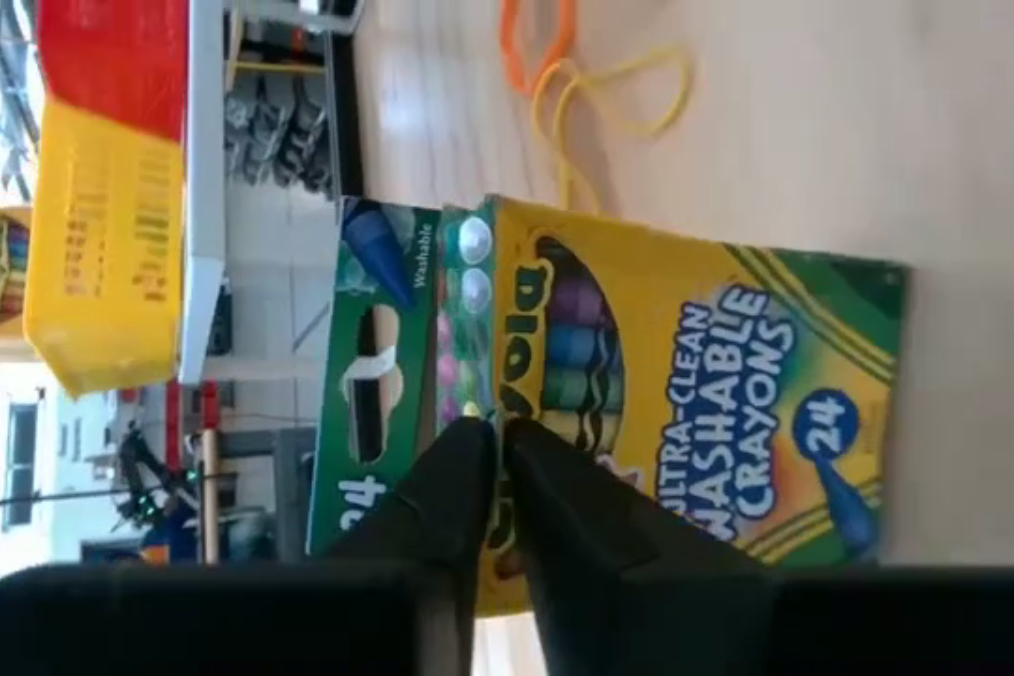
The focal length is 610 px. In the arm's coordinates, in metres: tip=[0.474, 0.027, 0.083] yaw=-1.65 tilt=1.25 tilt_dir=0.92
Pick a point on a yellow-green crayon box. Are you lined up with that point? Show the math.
Yellow-green crayon box: at (695, 353)
Going straight down, the gripper lands at: (824, 449)
Gap right in the picture: about 0.015 m, ignoring height (the point only appears left of the landing spot because of the viewpoint)
Gap up in the picture: about 0.017 m
Picture right, in the arm's axes = (cos(yaw), sin(yaw)) = (cos(-1.65), sin(-1.65)) = (-0.079, -0.997)
Picture up, in the arm's axes = (-sin(yaw), cos(yaw)) = (0.997, -0.079)
Move = gap right * picture right + gap up * picture up = 0.015 * (-0.079, -0.997) + 0.017 * (0.997, -0.079) = (0.016, -0.016) m
New position = tip + move = (0.474, 0.027) + (0.016, -0.016) = (0.490, 0.011) m
Distance to move = sqrt(0.016^2 + (-0.016)^2) = 0.023 m
Lined up (within 0.02 m)? 0.023 >= 0.02, so no
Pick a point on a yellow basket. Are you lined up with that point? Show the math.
Yellow basket: at (107, 231)
Going straight down, the gripper lands at: (824, 449)
Gap right in the picture: about -0.183 m
Gap up in the picture: about 0.097 m
Picture right, in the arm's axes = (cos(yaw), sin(yaw)) = (cos(-1.65), sin(-1.65)) = (-0.079, -0.997)
Picture up, in the arm's axes = (-sin(yaw), cos(yaw)) = (0.997, -0.079)
Move = gap right * picture right + gap up * picture up = -0.183 * (-0.079, -0.997) + 0.097 * (0.997, -0.079) = (0.111, 0.175) m
New position = tip + move = (0.474, 0.027) + (0.111, 0.175) = (0.585, 0.202) m
Distance to move = sqrt(0.111^2 + 0.175^2) = 0.207 m
Lined up (within 0.02 m)? 0.207 >= 0.02, so no
